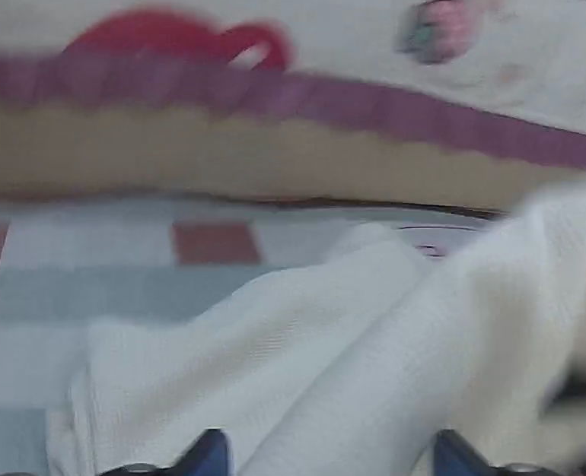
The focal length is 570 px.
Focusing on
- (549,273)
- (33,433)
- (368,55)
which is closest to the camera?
(549,273)

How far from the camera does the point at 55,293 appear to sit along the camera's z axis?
1.197 ft

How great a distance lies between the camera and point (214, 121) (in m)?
0.49

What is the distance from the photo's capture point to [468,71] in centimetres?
52.3

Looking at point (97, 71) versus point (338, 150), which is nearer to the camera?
point (97, 71)

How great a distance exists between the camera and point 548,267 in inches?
7.21

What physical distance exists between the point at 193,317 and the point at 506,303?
0.24 metres

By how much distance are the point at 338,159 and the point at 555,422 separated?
376 millimetres

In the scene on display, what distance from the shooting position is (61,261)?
39.6 centimetres

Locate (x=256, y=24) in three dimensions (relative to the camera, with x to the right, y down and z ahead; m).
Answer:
(-0.032, -0.178, 0.451)

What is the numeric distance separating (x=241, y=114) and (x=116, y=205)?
134 mm

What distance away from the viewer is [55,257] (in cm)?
39.9

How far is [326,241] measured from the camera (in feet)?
1.61

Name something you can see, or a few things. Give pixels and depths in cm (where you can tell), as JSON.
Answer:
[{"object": "cream garment", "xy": [394, 334]}, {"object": "bed", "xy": [74, 289], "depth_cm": 37.3}, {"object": "checked sheet", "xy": [29, 289], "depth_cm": 36.3}]

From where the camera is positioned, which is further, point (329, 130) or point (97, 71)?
point (329, 130)

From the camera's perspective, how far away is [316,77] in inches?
19.25

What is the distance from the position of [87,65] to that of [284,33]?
0.16 m

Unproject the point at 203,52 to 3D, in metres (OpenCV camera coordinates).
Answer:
(-0.074, -0.154, 0.451)
